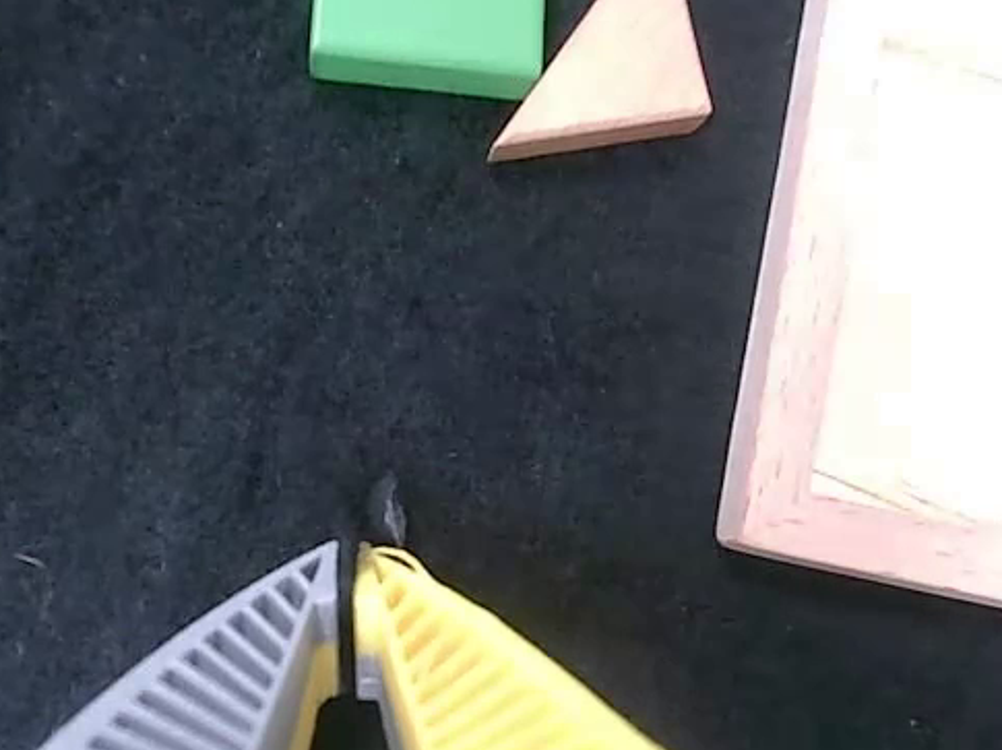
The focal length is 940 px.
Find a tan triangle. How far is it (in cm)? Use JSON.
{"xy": [612, 79], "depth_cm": 14.2}
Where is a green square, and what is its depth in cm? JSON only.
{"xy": [430, 9], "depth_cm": 13.9}
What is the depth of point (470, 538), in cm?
13.9
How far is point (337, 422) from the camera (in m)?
0.140
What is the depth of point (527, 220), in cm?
14.6
